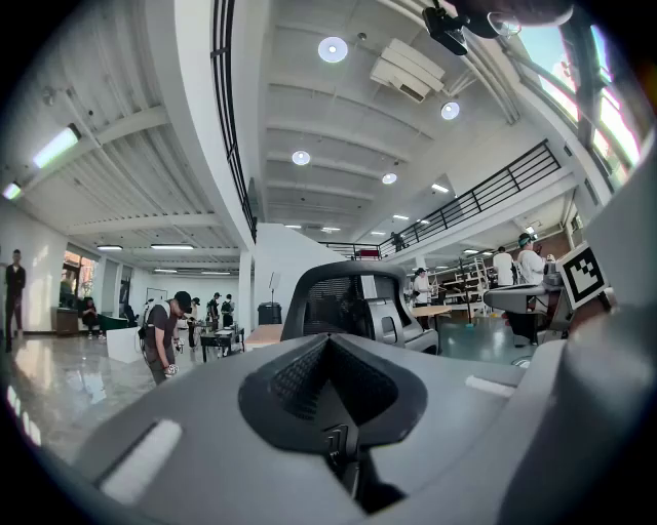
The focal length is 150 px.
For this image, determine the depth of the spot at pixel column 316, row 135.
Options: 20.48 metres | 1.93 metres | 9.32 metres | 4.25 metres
4.25 metres
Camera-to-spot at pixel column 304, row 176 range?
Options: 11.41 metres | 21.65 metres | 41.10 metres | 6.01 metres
6.01 metres
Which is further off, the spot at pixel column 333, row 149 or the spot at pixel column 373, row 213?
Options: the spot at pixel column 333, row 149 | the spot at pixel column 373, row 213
the spot at pixel column 373, row 213
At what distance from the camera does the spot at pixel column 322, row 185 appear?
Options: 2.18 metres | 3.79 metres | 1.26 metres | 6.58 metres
6.58 metres
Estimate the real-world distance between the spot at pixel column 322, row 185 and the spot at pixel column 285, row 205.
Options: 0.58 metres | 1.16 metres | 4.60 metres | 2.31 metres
2.31 metres
